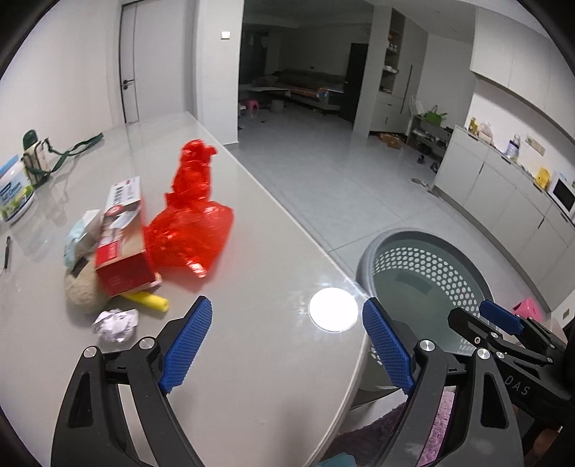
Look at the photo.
Depth of the spot at (383, 343) from the viewer?

3.2 inches

Can you tell me whether the red plastic bag seen at (190, 222) or the grey table seen at (272, 233) is closer to the camera?

the red plastic bag

Quick one: the crumpled paper ball seen at (114, 326) or the yellow tube seen at (150, 301), which is farther out from the camera?

the yellow tube

From this vantage point, how far off is the spot at (287, 315)?

7.7 inches

What's the camera-distance offset of the spot at (248, 52) beyond the basket seen at (402, 233)?

169.6 inches

Looking at this photo, what's the depth of the red carton seen at (122, 243)?

6.3 inches

